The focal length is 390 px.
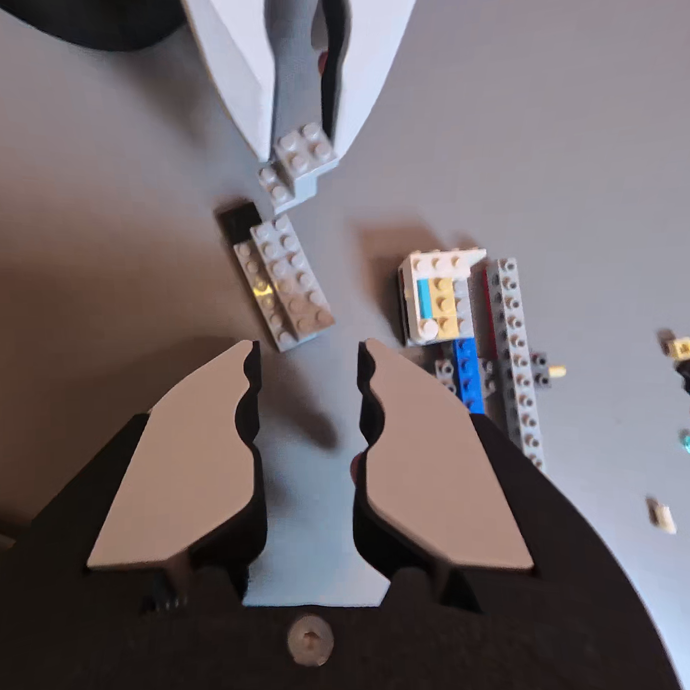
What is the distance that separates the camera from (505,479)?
0.078m

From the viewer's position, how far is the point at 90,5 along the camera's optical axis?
0.156 m

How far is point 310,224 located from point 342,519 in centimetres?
12.7

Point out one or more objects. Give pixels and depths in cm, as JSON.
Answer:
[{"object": "brick", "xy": [299, 163], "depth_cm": 12.3}]

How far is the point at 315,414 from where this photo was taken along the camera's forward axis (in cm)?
16.0

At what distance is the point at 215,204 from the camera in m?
0.168

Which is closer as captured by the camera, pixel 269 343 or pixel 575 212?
pixel 269 343

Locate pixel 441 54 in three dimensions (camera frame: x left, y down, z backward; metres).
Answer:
(-0.044, -0.137, -0.198)

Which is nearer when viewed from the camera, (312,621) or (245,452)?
(312,621)

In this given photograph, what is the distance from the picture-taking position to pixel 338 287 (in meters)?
0.171

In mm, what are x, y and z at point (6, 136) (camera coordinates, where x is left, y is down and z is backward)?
(144, -87, -156)

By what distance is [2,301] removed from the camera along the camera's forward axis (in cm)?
14.6

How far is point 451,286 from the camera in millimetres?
158

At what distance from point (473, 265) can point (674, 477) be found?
130mm

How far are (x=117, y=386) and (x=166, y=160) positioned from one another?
3.92 inches

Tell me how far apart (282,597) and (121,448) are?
0.106 metres

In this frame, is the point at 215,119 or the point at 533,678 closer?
the point at 533,678

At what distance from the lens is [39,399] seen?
14.2cm
